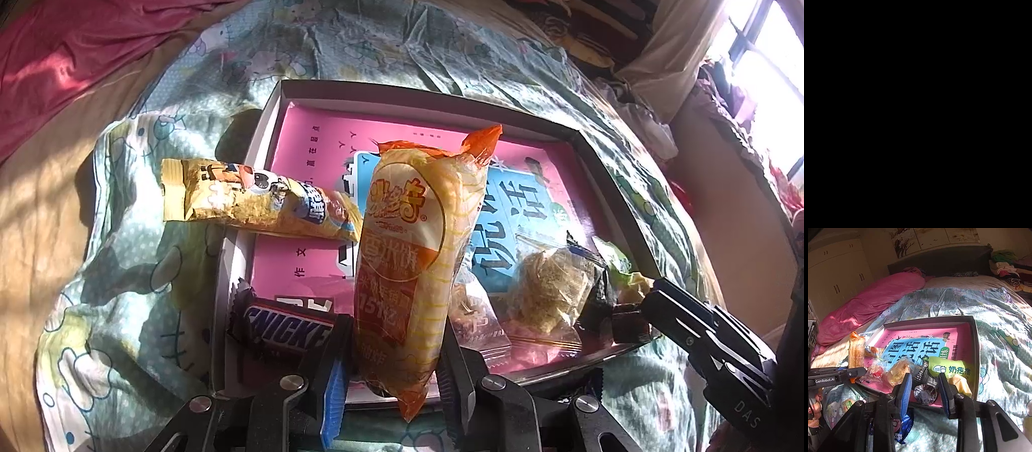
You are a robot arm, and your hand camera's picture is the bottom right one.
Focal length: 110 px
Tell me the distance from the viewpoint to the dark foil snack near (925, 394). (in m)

About 0.117 metres

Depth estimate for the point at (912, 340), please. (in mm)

About 285 millimetres

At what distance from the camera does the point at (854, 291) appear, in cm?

About 205.3 centimetres

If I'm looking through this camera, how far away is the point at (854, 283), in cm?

About 198.6 centimetres

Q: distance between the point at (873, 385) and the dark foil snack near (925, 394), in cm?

About 11.7 centimetres

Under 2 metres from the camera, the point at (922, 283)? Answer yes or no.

Yes

